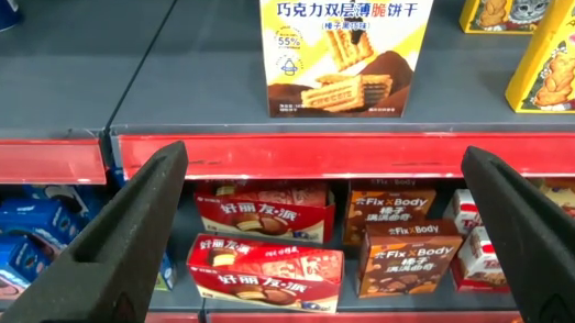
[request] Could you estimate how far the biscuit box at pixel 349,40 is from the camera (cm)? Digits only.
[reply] 24
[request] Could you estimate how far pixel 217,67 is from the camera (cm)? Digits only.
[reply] 34
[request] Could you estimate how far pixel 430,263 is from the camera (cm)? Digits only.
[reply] 48
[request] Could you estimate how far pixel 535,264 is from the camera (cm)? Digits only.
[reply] 8
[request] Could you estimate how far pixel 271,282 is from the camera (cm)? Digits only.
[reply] 52
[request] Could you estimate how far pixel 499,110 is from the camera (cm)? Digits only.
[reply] 29
